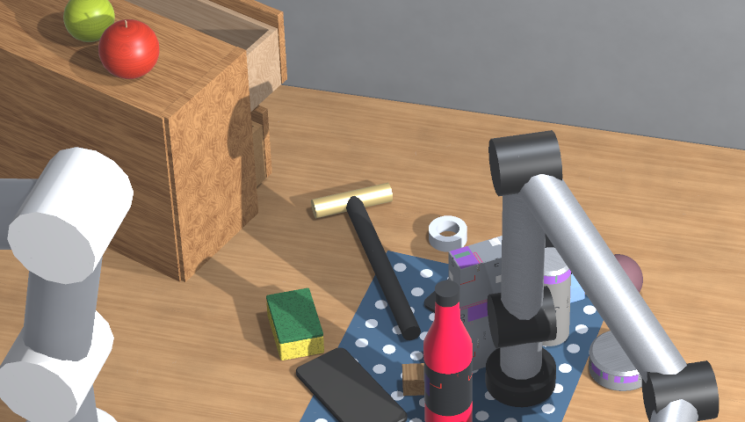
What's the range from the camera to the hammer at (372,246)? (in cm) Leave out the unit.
347
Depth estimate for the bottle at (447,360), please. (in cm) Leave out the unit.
314
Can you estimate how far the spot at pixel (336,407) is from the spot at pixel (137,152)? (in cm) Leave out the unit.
42
